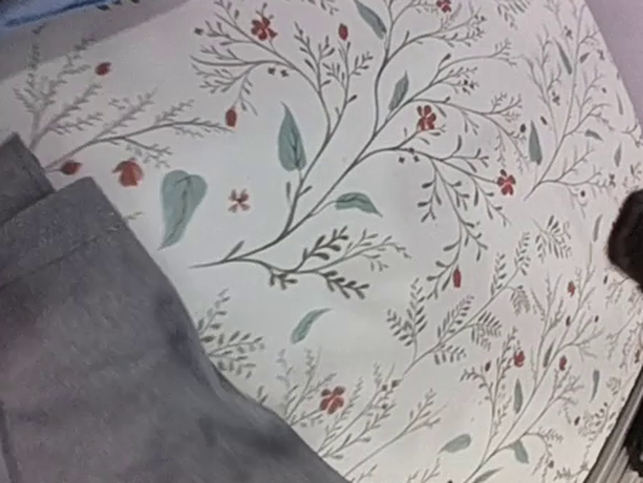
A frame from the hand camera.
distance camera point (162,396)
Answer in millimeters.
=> Close to 185 millimeters.
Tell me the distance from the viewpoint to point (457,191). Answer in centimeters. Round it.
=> 28 centimeters, roughly.
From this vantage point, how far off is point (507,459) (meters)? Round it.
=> Estimated at 0.28 meters.
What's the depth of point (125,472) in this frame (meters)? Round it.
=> 0.17 meters.
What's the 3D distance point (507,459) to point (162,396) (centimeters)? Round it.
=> Around 23 centimeters.
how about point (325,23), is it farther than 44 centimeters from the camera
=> no
